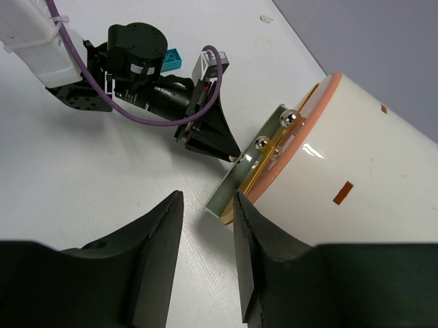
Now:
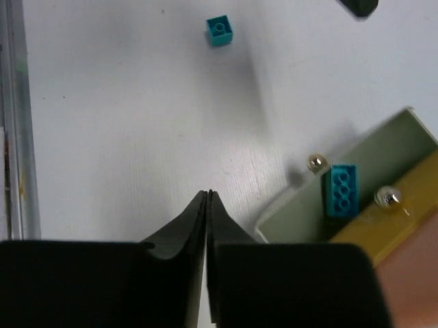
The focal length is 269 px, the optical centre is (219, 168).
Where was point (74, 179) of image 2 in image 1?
[20, 209]
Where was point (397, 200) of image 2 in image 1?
[267, 142]
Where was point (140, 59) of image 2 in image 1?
hidden
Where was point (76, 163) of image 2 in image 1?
[19, 195]
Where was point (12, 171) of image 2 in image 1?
out of view
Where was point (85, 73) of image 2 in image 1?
[12, 120]
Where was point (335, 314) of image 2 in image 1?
on the gripper
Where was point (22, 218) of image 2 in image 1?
out of view
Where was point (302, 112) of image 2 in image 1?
hidden
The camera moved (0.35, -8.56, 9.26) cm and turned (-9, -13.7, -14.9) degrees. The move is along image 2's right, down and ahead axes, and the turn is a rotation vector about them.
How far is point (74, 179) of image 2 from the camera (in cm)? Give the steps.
In image 1: (20, 209)
Lens distortion: small
Without the rotation = (20, 209) rotated by (9, 13.7, 14.9) degrees = (107, 126)
Disparity in y = 126 − 179 = -53 px
Pixels from centre = 126 − 168 = -42 px
Depth = (focal length × move down − pixels from centre × move ahead) / disparity = (269 × (-8.56) − (-42) × 9.26) / (-53) = (-2302.64 − (-388.92)) / (-53) = -1913.72 / (-53) = 36.1 cm
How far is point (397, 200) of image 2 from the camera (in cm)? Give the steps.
In image 1: (267, 142)
Lens distortion: small
Without the rotation = (267, 142) rotated by (9, 13.7, 14.9) degrees = (351, 119)
Disparity in y = 119 − 200 = -81 px
Pixels from centre = 119 − 168 = -49 px
Depth = (focal length × move down − pixels from centre × move ahead) / disparity = (269 × (-8.56) − (-49) × 9.26) / (-81) = (-2302.64 − (-453.74)) / (-81) = -1848.9 / (-81) = 22.8 cm
